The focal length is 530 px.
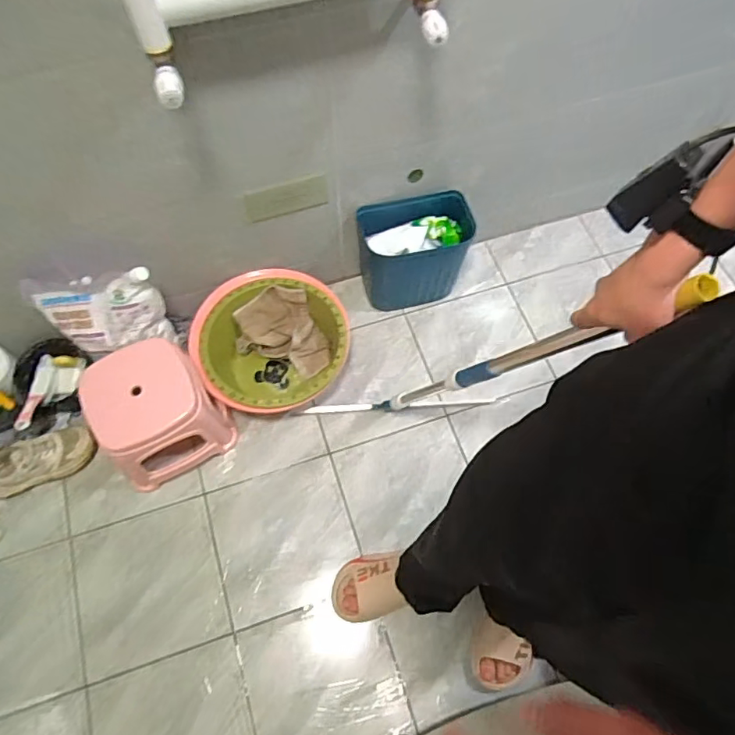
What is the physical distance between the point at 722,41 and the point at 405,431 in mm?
1088

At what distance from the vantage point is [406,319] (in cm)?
138.6

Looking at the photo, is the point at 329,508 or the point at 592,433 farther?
the point at 329,508

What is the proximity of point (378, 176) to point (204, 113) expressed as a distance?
40.7cm

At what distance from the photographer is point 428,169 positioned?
1190 millimetres

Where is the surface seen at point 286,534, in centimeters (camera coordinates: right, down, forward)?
(-17.8, 36.9, 116.2)

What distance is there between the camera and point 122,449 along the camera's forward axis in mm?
1013

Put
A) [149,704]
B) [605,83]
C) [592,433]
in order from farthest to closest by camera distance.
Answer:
1. [605,83]
2. [149,704]
3. [592,433]

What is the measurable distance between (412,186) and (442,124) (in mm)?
156

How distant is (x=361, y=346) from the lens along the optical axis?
1.35 metres

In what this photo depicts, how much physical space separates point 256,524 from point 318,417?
27.6cm

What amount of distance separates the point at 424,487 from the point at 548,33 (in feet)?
3.08

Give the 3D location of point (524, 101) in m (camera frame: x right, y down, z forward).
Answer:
(0.330, -0.559, 1.106)

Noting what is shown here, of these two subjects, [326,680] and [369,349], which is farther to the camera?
[369,349]

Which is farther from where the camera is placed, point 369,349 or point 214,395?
point 369,349

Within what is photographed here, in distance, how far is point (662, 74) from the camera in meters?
1.16

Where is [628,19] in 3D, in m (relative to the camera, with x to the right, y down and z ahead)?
(0.500, -0.665, 1.009)

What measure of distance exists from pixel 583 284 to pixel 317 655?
3.634ft

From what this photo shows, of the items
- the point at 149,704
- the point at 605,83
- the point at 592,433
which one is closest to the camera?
the point at 592,433

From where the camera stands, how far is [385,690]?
1.05m

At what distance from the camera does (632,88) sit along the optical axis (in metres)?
1.18

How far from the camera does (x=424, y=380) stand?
4.282 ft

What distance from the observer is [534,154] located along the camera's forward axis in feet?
4.11
